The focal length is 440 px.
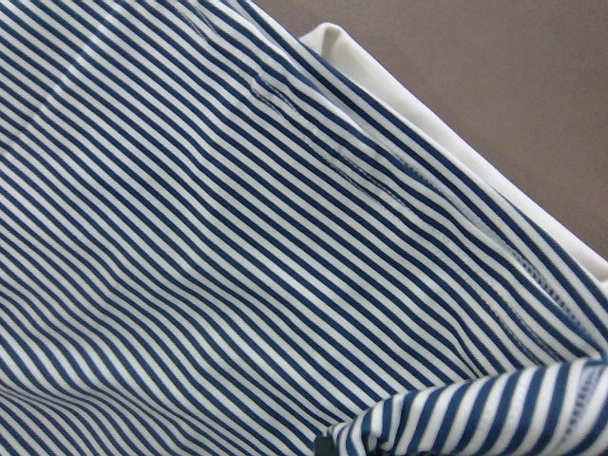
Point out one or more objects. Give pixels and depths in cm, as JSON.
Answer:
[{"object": "collar", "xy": [456, 153], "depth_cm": 18.8}]

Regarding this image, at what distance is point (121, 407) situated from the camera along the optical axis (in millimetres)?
214

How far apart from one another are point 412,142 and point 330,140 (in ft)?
0.119

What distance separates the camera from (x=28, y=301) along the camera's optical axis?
0.217 meters

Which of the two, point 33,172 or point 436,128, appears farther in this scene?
point 33,172

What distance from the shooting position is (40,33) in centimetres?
22.0

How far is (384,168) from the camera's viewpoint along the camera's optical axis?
7.62 inches

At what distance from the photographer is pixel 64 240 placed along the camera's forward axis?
0.213m

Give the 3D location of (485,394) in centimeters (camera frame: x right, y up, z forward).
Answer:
(6.9, -6.4, 16.8)

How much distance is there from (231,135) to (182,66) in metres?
0.043

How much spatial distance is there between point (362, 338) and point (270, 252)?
0.190 ft

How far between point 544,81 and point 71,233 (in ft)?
0.745

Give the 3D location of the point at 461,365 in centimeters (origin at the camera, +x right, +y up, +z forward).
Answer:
(6.9, -6.1, 19.5)

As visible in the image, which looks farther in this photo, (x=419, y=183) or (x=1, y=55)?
(x=1, y=55)

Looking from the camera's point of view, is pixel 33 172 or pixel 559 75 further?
pixel 33 172

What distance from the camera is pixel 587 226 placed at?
0.186 meters

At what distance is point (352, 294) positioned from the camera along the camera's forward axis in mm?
202

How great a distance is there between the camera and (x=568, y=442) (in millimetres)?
155
